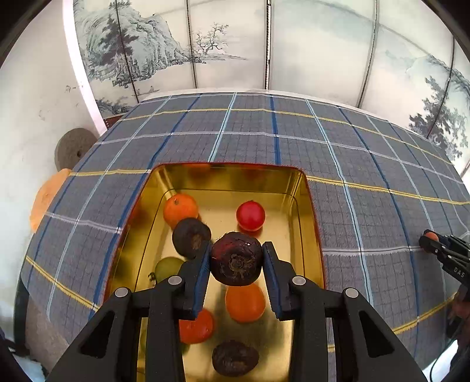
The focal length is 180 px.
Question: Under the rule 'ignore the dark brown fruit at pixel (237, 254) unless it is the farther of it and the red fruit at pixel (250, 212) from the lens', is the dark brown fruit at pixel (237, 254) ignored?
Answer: Yes

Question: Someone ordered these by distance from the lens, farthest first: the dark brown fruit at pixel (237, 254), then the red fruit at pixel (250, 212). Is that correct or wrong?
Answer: Wrong

